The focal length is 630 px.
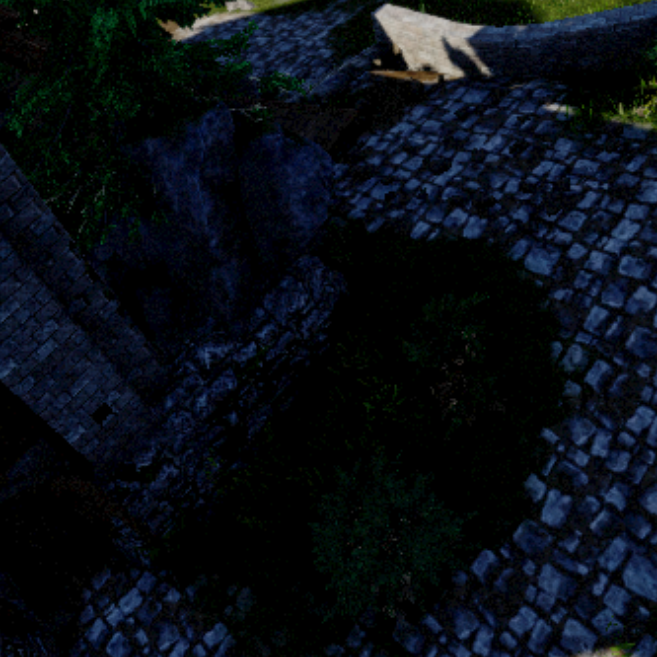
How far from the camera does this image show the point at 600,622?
27.9 ft

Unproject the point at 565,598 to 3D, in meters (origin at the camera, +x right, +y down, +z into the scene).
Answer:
(2.75, 3.20, 8.64)

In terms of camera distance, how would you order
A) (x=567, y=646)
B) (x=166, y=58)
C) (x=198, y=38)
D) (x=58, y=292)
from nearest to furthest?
(x=58, y=292) < (x=166, y=58) < (x=567, y=646) < (x=198, y=38)

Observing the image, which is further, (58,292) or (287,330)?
(287,330)

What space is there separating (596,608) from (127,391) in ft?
20.4

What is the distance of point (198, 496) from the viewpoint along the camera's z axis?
9.52 m

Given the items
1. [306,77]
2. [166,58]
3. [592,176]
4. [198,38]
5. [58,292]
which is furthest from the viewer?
[198,38]

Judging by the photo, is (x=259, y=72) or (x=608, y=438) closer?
(x=608, y=438)

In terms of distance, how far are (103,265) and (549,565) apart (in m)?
7.18

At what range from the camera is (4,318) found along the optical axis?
6091 millimetres

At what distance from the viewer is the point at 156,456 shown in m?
8.59

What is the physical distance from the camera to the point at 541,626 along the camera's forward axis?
8.60m

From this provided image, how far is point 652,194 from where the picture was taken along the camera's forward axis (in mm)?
9729

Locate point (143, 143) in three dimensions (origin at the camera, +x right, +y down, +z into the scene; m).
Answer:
(-2.63, -2.62, 8.35)

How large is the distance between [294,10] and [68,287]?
55.0ft

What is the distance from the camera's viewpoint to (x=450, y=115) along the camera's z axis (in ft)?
38.5

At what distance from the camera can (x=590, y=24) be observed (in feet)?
37.1

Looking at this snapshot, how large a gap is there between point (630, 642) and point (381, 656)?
2851 mm

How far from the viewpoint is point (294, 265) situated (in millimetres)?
9595

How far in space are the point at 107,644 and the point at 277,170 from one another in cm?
703

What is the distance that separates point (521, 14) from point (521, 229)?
30.8ft

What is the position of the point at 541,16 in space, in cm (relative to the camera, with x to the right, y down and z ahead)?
(531, -803, 1632)
